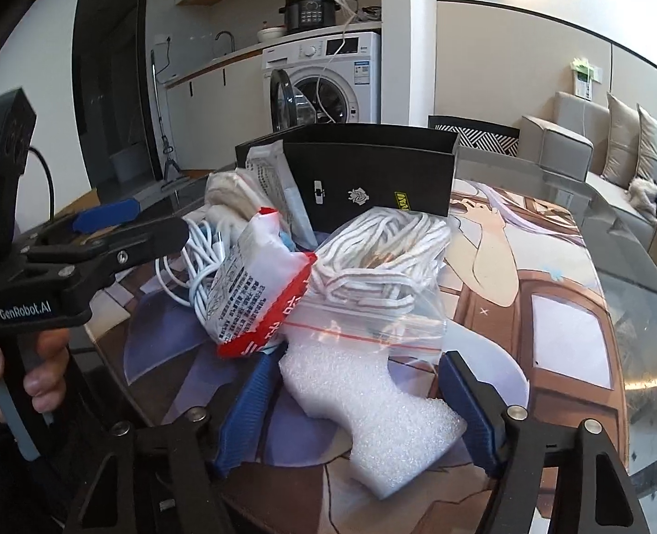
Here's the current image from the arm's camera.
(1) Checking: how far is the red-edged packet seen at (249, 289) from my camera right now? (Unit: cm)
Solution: 10.4
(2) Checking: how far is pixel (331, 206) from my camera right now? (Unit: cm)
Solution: 20.7
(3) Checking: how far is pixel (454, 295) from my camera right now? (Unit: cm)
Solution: 15.8
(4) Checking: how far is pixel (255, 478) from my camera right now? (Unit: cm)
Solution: 8.4
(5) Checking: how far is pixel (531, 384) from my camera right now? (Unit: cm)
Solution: 10.1
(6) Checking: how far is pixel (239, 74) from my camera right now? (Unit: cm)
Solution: 135.8
